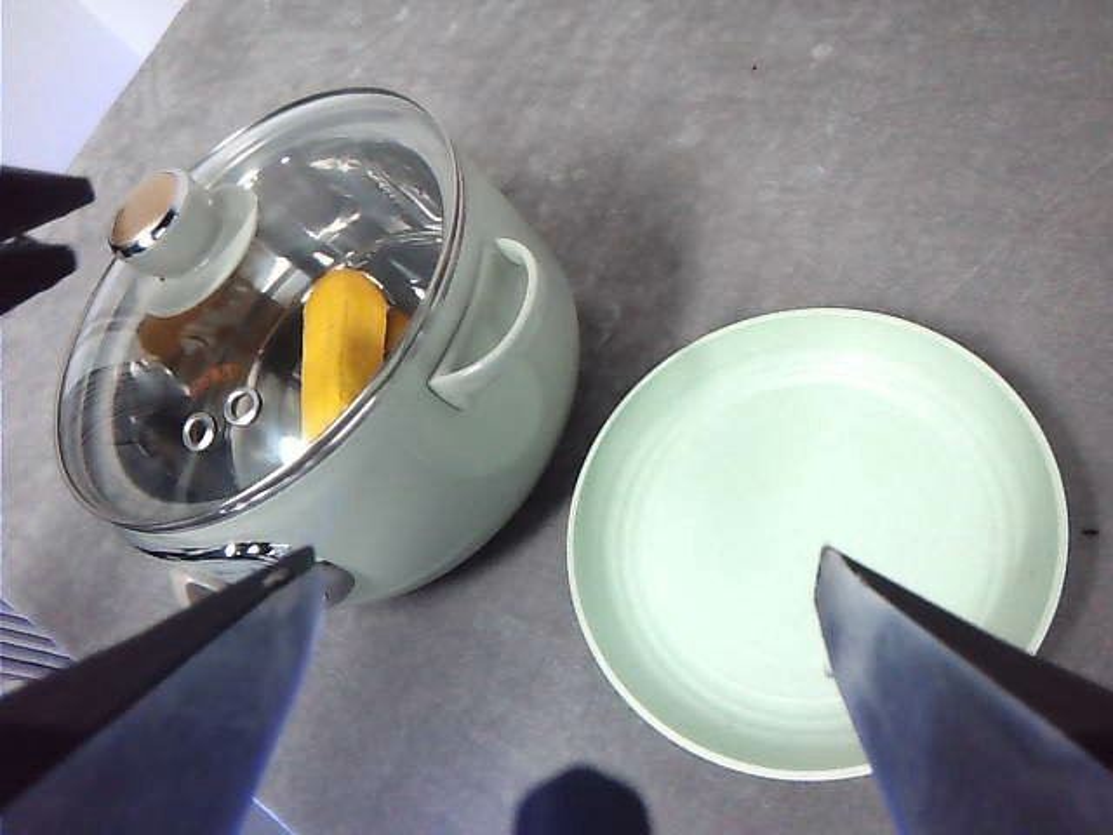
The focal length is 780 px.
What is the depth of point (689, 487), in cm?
37.7
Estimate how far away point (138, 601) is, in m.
0.523
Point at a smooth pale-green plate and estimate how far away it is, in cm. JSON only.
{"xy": [802, 430], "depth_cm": 36.3}
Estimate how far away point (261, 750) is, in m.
0.110
